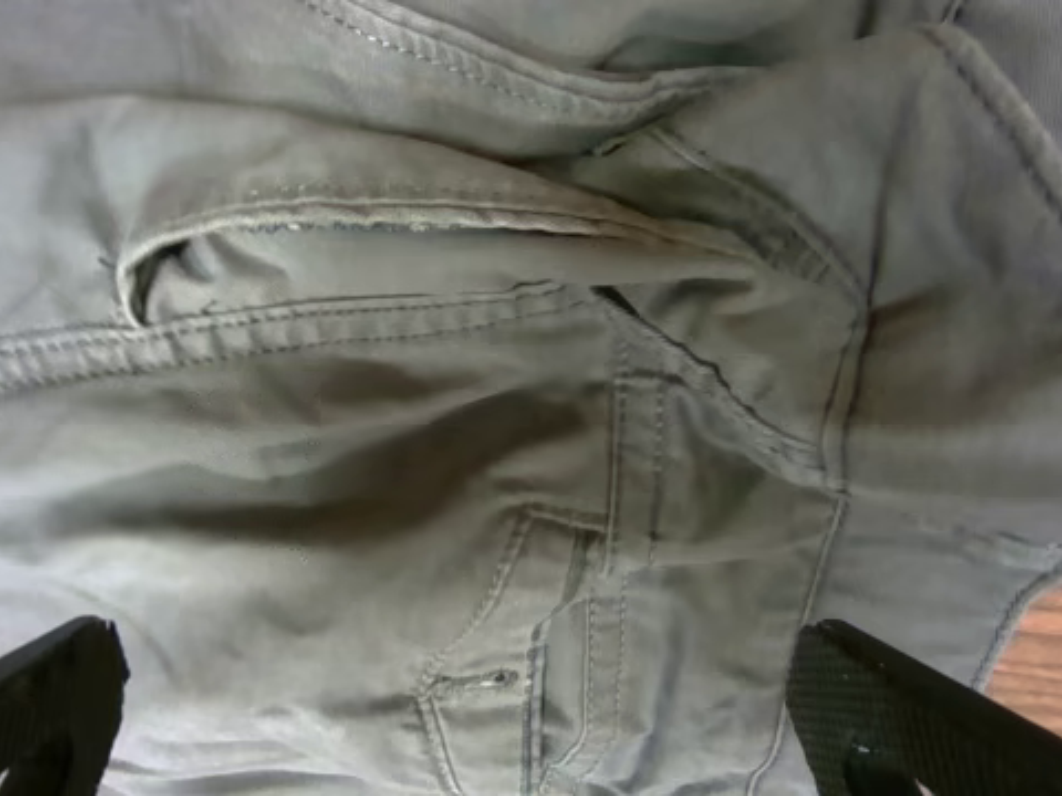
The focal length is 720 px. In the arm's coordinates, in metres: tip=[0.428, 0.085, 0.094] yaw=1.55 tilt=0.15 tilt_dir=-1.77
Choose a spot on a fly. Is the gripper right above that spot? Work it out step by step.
Fly: pixel (607, 520)
Going straight down, the gripper lands at: (511, 391)
Gap right in the picture ≈ 0.027 m
Gap up in the picture ≈ -0.030 m
Picture right, in the arm's axes = (cos(yaw), sin(yaw)) = (cos(1.55), sin(1.55)) = (0.021, 1.000)
Picture up, in the arm's axes = (-sin(yaw), cos(yaw)) = (-1.000, 0.021)
Move = gap right × picture right + gap up × picture up = 0.027 × (0.021, 1.000) + (-0.030) × (-1.000, 0.021) = (0.031, 0.026) m
New position = tip + move = (0.428, 0.085) + (0.031, 0.026) = (0.459, 0.111) m
Distance to move = √(0.031² + 0.026²) = 0.040 m
Lined up (within 0.02 m)? 0.040 ≥ 0.02, so no
